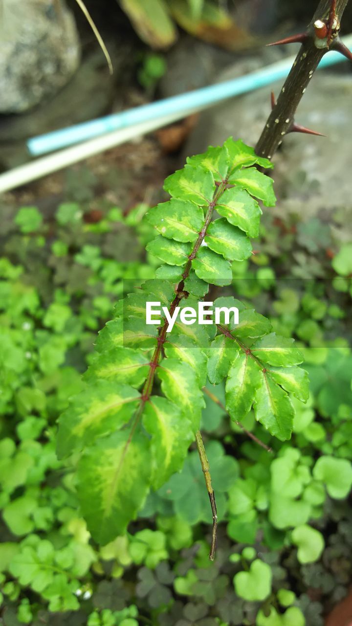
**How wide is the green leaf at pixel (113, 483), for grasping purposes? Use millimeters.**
approximately 19 millimeters

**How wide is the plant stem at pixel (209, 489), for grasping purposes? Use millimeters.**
approximately 2 millimeters

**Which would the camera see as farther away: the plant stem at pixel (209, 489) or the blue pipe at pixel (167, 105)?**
the blue pipe

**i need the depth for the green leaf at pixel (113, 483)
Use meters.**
approximately 0.150 meters

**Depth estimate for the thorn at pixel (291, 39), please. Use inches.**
approximately 7.5 inches

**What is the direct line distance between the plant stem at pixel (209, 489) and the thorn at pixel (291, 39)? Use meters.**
approximately 0.153 meters

